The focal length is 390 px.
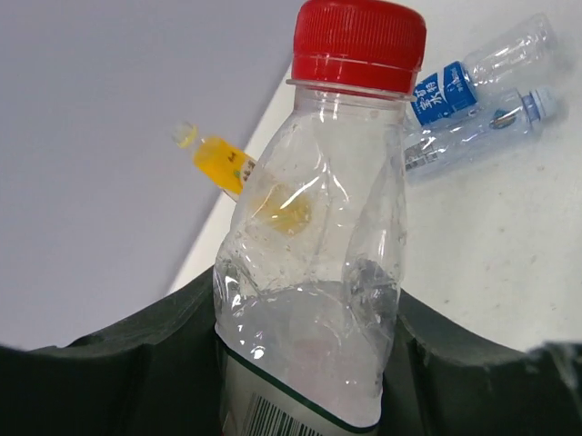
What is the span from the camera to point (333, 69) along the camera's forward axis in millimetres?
85

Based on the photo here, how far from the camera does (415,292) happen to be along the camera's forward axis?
1.401 ft

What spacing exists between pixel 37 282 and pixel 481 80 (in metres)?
0.654

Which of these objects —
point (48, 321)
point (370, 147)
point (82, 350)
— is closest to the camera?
point (82, 350)

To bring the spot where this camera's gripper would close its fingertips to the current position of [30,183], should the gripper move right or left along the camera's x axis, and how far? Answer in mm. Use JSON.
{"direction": "left", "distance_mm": 362}

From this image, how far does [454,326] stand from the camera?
3.25 inches

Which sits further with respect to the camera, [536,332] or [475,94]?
[475,94]

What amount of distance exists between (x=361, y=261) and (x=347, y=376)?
0.084ft

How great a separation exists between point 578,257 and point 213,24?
0.656 metres

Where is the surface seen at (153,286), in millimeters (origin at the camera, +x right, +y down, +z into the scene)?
(-242, 121, 707)

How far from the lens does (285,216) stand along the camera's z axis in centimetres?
9.3

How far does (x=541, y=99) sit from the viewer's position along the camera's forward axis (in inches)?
15.48

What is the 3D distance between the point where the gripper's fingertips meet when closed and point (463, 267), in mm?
315

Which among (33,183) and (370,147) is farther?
(33,183)

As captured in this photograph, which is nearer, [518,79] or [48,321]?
[518,79]

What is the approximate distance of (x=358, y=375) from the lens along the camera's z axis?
0.085 m

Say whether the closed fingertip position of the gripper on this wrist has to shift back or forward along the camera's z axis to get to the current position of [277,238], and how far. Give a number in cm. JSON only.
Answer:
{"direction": "back", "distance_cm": 5.5}

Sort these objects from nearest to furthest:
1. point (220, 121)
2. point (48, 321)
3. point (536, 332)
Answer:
point (536, 332)
point (48, 321)
point (220, 121)

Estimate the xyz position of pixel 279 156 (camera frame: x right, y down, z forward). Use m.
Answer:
(-0.003, -0.015, 0.095)

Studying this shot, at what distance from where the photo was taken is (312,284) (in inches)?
3.56

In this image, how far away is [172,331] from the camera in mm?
82

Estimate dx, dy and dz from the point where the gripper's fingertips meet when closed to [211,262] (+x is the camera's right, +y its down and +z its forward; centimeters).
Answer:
(-13.8, 5.7, 53.1)

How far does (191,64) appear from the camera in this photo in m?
0.687

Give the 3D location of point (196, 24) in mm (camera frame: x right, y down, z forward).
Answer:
(-160, -330, 683)

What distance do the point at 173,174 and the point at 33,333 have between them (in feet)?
1.045

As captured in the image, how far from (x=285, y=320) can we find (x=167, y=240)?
2.157 feet

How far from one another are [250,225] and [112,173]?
0.602 metres
